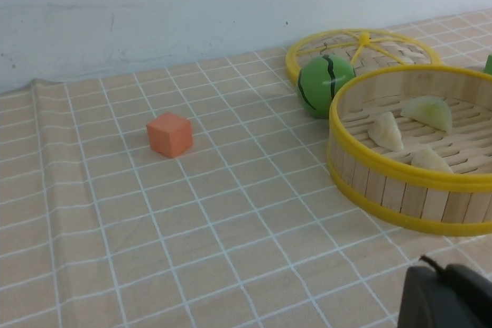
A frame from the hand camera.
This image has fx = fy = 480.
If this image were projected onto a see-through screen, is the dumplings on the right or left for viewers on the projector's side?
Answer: Right.
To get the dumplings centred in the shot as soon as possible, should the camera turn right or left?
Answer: Right.
